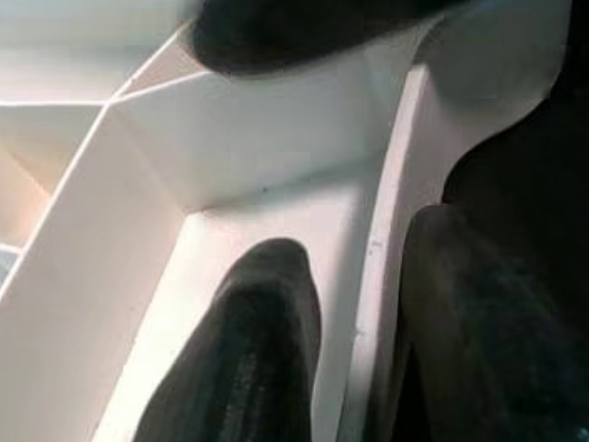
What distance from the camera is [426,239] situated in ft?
0.284

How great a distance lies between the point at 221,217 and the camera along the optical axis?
15.6cm

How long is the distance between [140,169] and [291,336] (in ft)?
0.271

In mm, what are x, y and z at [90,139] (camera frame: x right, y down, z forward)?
(-40, -16, 131)

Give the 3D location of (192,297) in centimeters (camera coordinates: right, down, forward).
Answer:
(-2.1, 1.6, 14.2)

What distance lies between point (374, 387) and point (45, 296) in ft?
0.214

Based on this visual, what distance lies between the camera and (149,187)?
5.89 inches

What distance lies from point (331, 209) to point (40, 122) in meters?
0.067

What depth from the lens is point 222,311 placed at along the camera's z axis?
2.98 inches

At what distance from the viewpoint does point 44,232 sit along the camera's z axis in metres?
0.118

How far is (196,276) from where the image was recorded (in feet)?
0.481

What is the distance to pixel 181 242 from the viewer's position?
0.156 meters

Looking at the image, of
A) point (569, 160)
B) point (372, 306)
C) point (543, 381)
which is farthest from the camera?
point (569, 160)

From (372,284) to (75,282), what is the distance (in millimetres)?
64

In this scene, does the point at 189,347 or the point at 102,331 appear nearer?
the point at 189,347

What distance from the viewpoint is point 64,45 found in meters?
0.227

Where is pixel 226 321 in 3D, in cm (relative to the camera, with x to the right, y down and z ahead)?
(-0.7, 1.1, 7.4)

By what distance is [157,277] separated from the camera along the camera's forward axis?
150 mm

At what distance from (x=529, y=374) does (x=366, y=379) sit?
0.069 feet

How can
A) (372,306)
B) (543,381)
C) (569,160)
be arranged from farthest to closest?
(569,160) → (372,306) → (543,381)

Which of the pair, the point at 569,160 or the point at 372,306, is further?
the point at 569,160

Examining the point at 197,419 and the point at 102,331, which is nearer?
the point at 197,419
